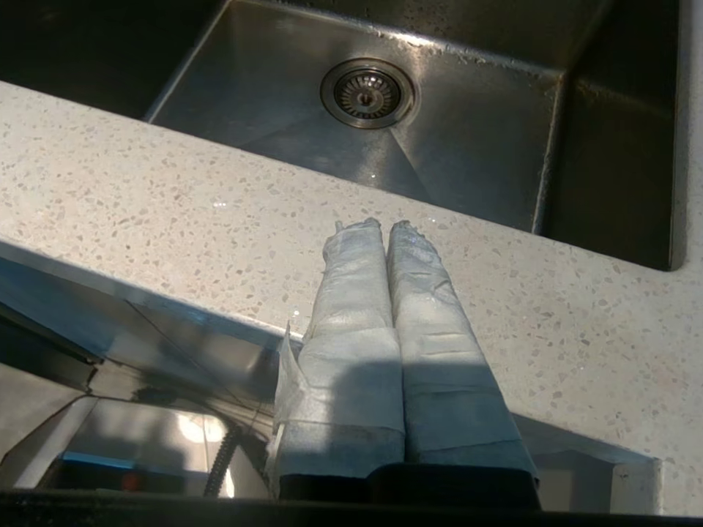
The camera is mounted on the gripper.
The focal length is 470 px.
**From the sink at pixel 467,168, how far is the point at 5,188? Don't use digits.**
Forty-seven centimetres.

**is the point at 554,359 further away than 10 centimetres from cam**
Yes.

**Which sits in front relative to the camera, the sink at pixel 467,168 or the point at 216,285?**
The point at 216,285.

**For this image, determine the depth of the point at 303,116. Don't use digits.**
Sixty centimetres.

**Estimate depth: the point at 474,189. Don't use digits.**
Fifty-seven centimetres.

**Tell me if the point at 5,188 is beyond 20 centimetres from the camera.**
Yes.

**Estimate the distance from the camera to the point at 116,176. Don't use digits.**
Twenty-seven centimetres.

